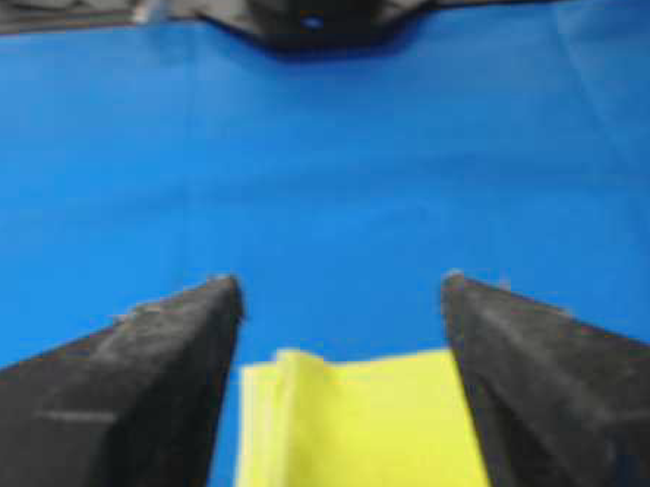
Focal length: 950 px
what is distance of the surface at (x=13, y=151) to the camera
Use cm.
Answer:
The surface at (x=13, y=151) lies at roughly 71.0 cm from the camera.
what is distance of the towel at (x=360, y=465) to the camera
Use cm.
Answer:
The towel at (x=360, y=465) lies at roughly 44.6 cm from the camera.
what is distance of the surface at (x=466, y=323) to the camera
Use cm.
Answer:
The surface at (x=466, y=323) lies at roughly 14.7 cm from the camera.
